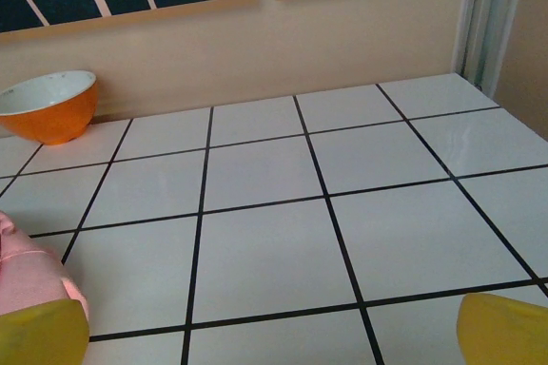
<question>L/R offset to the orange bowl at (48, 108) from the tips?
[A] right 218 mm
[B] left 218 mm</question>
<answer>B</answer>
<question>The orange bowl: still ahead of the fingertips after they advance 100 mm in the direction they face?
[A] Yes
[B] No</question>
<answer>A</answer>
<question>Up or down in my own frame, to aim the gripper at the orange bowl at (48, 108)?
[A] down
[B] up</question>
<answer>A</answer>
